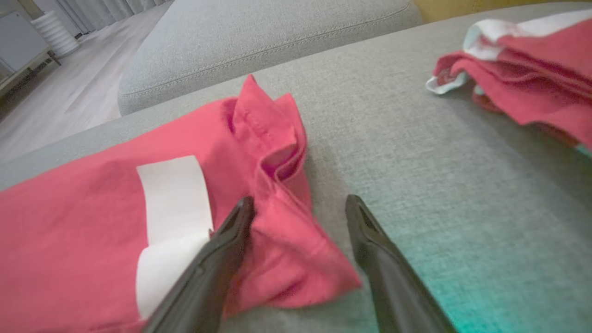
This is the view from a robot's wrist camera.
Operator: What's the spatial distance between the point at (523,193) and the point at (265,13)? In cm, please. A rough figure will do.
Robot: Approx. 42 cm
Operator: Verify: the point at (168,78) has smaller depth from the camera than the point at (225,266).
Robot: No
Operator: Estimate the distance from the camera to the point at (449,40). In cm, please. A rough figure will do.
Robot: Approx. 18 cm
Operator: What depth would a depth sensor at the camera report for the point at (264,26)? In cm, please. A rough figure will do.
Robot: Approx. 35 cm
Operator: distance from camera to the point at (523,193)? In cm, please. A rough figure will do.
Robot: Approx. 9 cm
